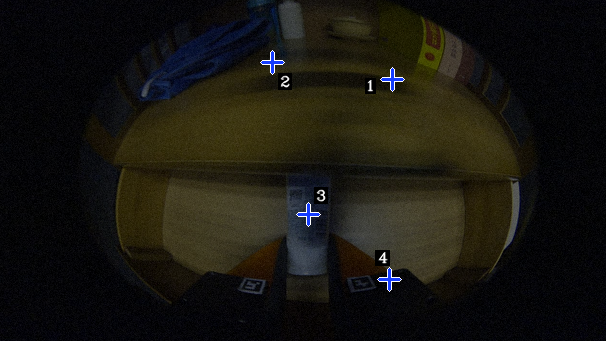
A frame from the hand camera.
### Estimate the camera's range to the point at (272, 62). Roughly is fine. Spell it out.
thirteen centimetres

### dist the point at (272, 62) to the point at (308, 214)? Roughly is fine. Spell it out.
nineteen centimetres

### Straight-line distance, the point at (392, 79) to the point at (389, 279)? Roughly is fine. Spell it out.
eighteen centimetres

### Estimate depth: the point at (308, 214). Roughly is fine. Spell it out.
twelve centimetres

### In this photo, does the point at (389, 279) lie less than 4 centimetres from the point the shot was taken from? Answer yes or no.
no

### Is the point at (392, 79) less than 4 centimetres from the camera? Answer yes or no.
no

